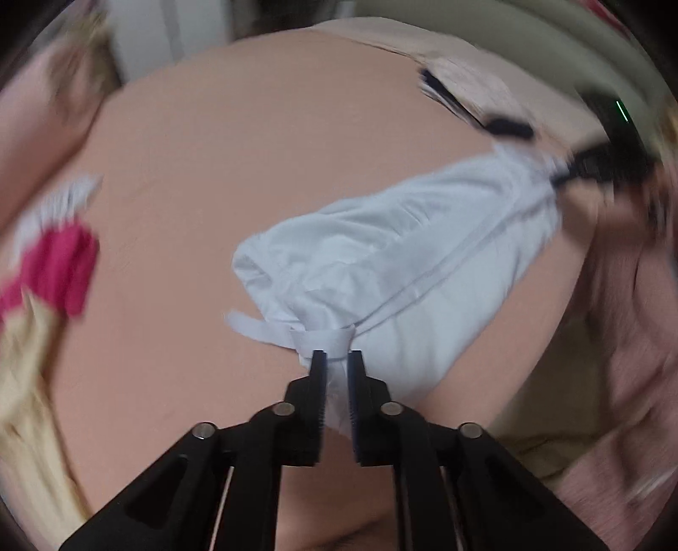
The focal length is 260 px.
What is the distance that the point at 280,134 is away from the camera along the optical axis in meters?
0.305

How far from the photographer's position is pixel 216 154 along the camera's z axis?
0.291 metres

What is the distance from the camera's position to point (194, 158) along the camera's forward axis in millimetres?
291

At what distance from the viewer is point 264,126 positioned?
316 mm

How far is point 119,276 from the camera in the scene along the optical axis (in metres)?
0.219

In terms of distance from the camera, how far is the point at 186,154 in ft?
0.976

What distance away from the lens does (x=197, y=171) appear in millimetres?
280
